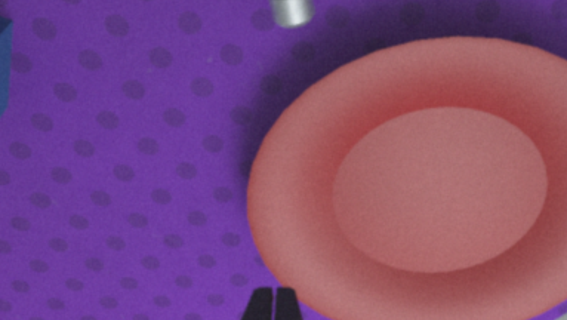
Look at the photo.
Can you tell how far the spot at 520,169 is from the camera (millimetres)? 281 millimetres
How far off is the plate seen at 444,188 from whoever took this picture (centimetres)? 29.0 centimetres
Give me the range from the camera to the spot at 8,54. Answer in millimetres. 266 millimetres
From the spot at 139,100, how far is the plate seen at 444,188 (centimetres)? 13.3 centimetres
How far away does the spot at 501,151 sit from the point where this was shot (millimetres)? 276 millimetres
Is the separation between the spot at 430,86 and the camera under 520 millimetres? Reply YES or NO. YES
